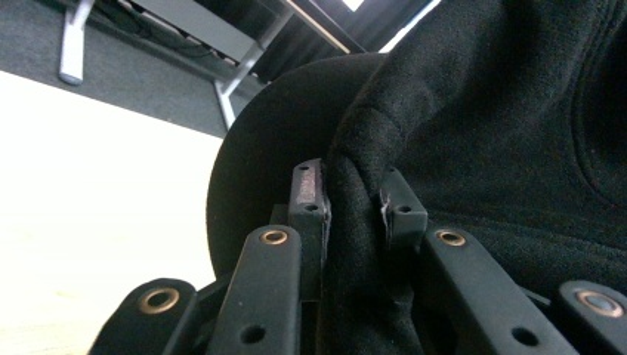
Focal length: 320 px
**Question:** I'd like the distance from the camera to pixel (x=182, y=271). Roughly is fine.
**Answer:** 0.34 metres

**Question:** Checking: how far is pixel (x=49, y=46) from pixel (x=135, y=187)? Roughly is fine.
**Answer:** 1.26 metres

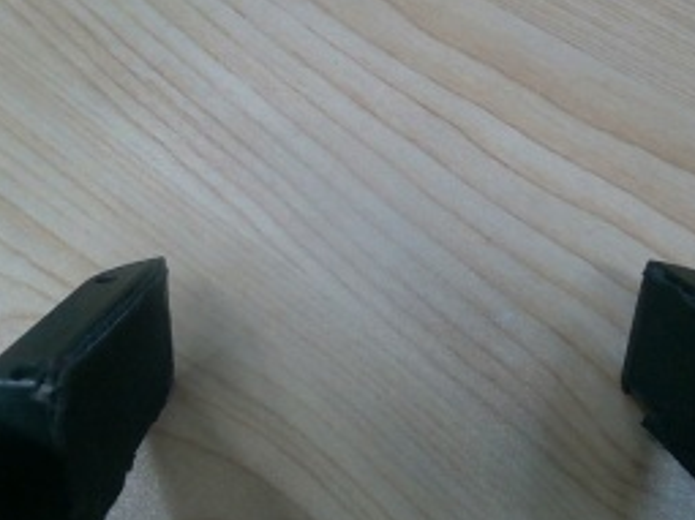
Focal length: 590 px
**Question:** I'd like the distance from the camera to pixel (x=459, y=379). Roughly is fine.
**Answer:** 0.12 metres

**Question:** Checking: how far is pixel (x=72, y=249) from pixel (x=181, y=200)? Roughly is fine.
**Answer:** 0.03 metres

